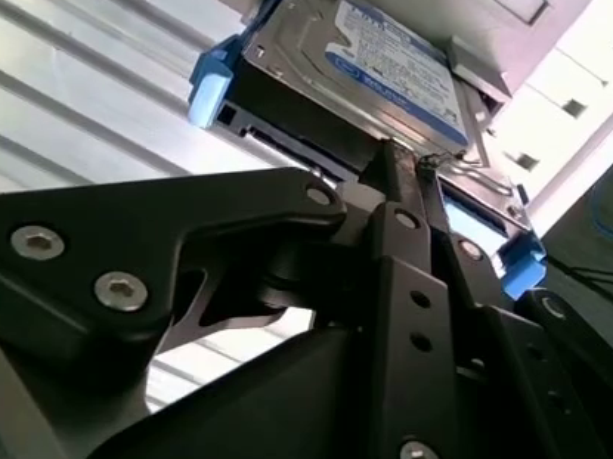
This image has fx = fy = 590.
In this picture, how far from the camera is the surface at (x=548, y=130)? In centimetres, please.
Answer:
31.8 cm
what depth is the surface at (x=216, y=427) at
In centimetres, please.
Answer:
6.7 cm
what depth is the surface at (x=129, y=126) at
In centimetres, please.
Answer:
34.6 cm
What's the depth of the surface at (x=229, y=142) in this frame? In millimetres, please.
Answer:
344 mm
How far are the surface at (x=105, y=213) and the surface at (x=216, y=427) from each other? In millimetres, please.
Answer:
37 mm
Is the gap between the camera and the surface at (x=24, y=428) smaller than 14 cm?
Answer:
yep
